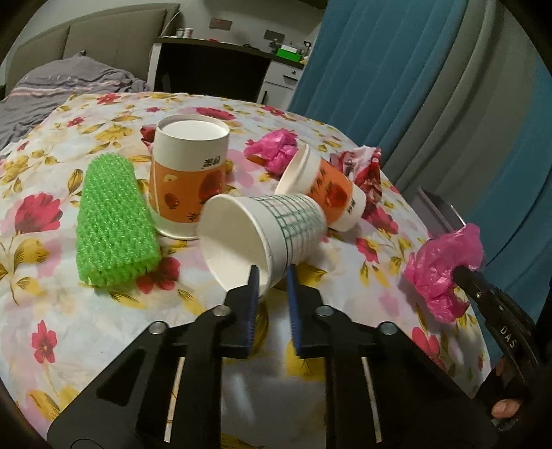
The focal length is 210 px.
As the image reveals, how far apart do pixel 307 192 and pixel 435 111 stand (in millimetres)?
567

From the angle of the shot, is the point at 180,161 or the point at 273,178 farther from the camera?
the point at 273,178

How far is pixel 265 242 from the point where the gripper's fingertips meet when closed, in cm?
3.5

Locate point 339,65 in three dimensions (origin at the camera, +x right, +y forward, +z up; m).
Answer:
(0.318, 0.770, 0.743)

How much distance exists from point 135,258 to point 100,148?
20.6 cm

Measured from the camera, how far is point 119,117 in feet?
0.857

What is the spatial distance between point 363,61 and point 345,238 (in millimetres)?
849

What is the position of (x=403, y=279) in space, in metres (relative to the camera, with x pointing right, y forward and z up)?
(0.157, 0.212, -0.072)

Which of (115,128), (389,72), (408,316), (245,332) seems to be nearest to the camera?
(245,332)

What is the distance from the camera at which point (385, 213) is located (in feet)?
1.007

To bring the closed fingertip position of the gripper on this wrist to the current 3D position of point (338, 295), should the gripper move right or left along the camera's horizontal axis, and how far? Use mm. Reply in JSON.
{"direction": "right", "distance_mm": 57}

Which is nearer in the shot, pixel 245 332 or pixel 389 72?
pixel 245 332

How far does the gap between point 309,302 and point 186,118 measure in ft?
0.500

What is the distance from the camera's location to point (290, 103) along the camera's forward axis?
119.4 centimetres

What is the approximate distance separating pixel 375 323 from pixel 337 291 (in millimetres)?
49

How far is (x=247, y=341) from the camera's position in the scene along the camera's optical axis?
6.3cm

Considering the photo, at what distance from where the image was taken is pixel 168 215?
0.463 ft

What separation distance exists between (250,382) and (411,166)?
63.0 cm

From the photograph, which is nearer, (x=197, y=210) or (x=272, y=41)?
(x=197, y=210)

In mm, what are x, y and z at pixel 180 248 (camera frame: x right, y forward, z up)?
(-72, 151, -22)

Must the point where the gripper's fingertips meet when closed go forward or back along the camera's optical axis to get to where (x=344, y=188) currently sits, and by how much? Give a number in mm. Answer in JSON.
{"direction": "forward", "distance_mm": 56}

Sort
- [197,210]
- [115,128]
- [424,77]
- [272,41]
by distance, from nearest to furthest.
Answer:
[197,210], [115,128], [424,77], [272,41]

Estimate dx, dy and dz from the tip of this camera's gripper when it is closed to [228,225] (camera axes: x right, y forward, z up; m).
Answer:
(-0.029, 0.004, 0.032)

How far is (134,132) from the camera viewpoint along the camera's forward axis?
242 millimetres

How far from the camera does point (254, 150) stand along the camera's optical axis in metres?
0.260

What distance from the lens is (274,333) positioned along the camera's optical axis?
0.426 feet

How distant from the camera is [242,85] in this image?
3.842ft
